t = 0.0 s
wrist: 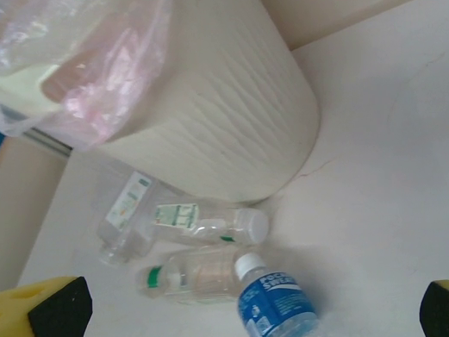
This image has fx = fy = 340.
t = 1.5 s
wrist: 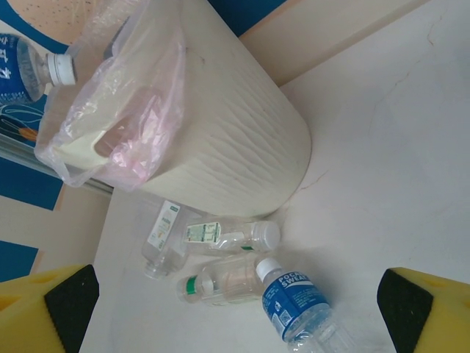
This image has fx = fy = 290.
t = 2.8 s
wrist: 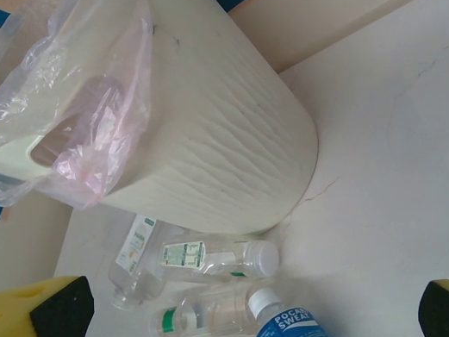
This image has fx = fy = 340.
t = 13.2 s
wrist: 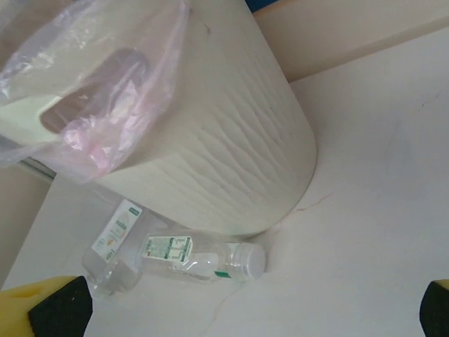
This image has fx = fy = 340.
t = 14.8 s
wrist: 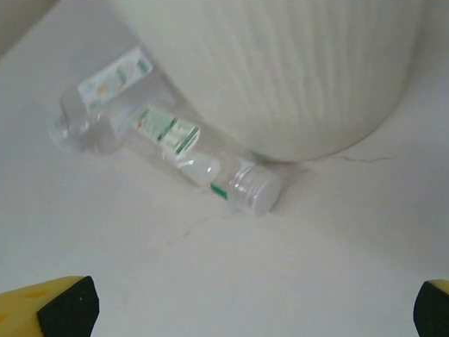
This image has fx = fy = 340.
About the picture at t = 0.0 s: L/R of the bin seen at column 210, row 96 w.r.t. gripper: Left.
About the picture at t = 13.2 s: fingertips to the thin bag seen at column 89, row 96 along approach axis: 141 mm.
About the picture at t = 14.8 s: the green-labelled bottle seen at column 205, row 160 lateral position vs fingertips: Left: 42 mm.
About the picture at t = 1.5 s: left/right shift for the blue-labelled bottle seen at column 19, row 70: Left: 202 mm.
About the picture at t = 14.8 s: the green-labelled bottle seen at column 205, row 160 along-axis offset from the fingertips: 194 mm.
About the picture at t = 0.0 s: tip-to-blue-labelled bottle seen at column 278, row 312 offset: Right: 21 mm / down: 167 mm / forward: 138 mm.
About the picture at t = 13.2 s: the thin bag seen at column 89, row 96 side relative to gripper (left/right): Left.
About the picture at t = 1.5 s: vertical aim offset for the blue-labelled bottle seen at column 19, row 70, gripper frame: Up: 41 mm.
